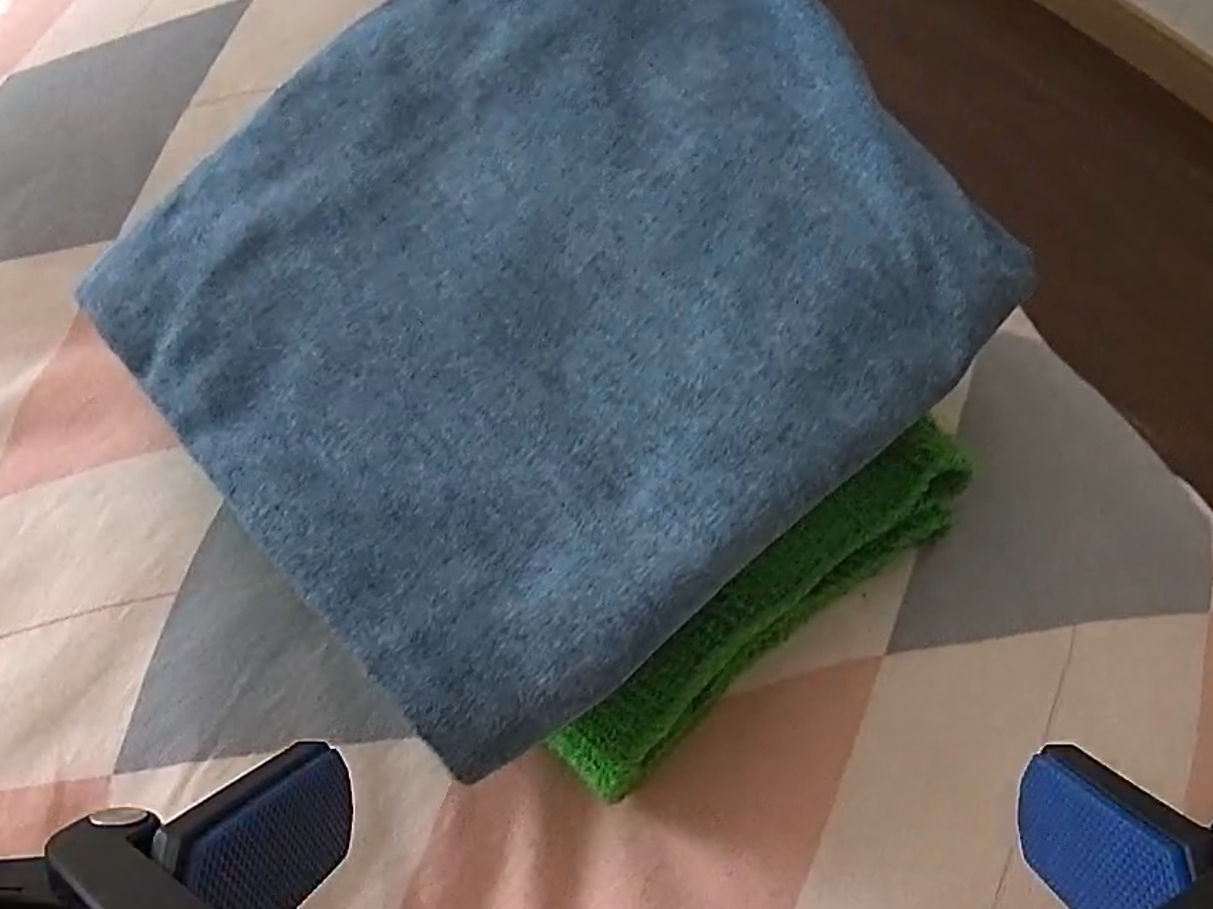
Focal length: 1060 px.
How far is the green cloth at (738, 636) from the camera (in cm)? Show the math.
Physical span: about 15.4 cm
Opposite edges: (576, 771), (962, 450)
Span in pixels = sqrt((962 - 576)^2 + (771 - 450)^2) = 502 px
Depth = focal length * physical span / span in pixels = 1060 * 15.4 / 502 = 32.5 cm
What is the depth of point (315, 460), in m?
0.288
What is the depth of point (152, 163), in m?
0.416
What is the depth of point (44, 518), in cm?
36.5
